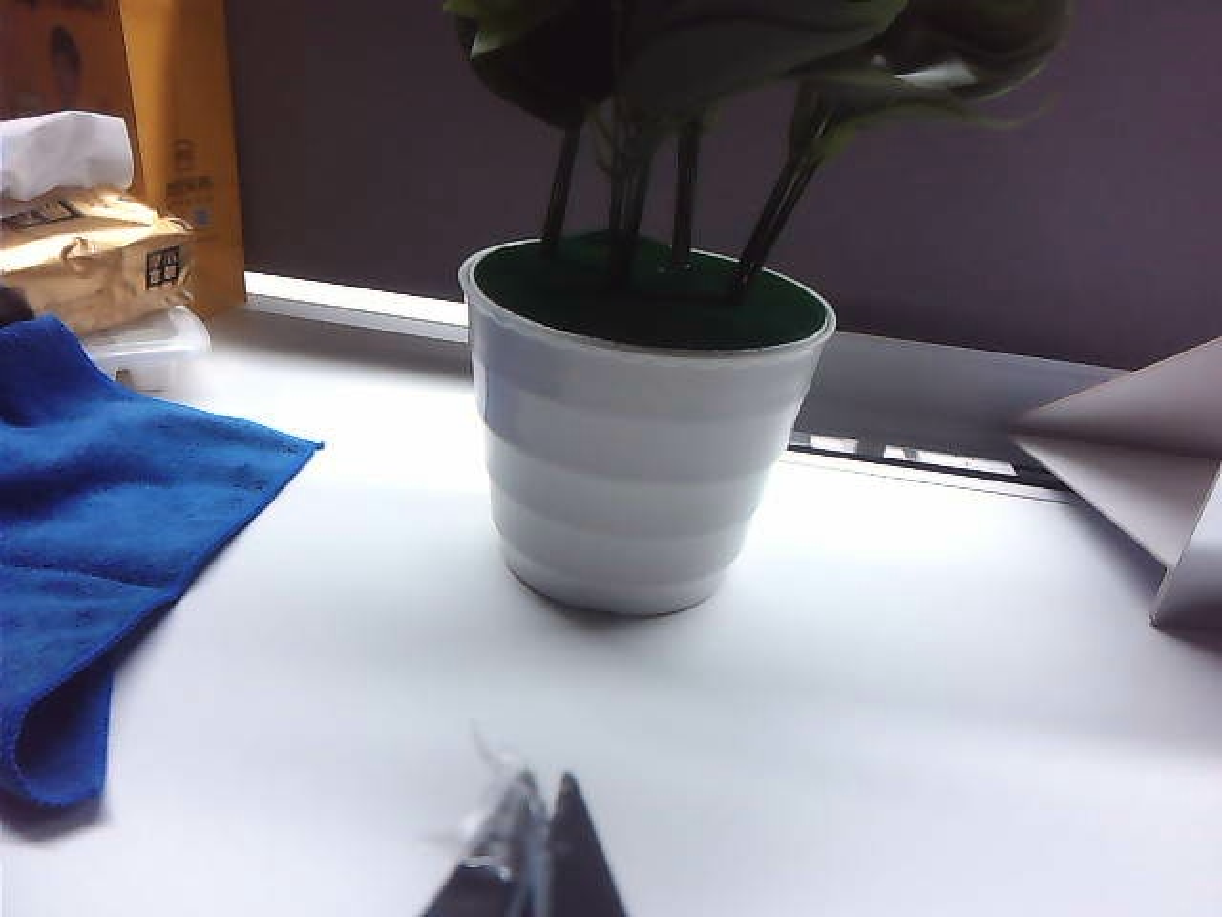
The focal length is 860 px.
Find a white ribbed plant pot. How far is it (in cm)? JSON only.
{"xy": [640, 449], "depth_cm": 33.3}
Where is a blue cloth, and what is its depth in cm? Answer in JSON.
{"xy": [115, 537], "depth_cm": 38.7}
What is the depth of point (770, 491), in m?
0.514
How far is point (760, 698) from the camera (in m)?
0.352
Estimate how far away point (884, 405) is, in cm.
64.7
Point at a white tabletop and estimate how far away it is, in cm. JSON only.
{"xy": [917, 726], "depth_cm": 34.7}
